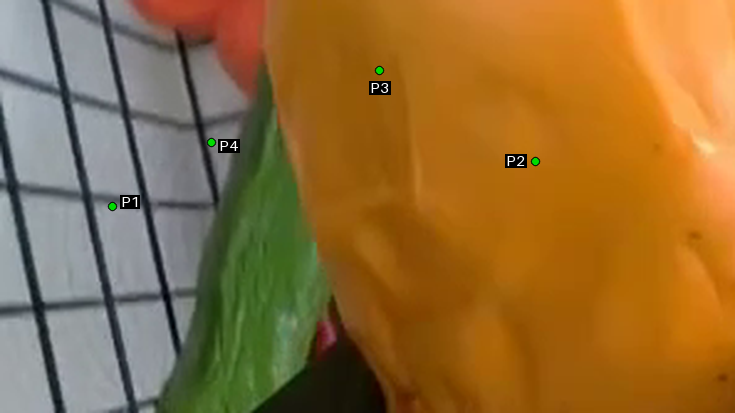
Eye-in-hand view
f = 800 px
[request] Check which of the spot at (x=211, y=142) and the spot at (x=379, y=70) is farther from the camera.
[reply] spot at (x=211, y=142)
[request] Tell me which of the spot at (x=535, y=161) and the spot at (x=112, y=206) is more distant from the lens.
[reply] spot at (x=112, y=206)
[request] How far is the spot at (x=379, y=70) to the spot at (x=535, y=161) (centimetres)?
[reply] 1.8
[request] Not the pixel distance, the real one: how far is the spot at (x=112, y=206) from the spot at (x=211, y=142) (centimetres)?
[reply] 4.0
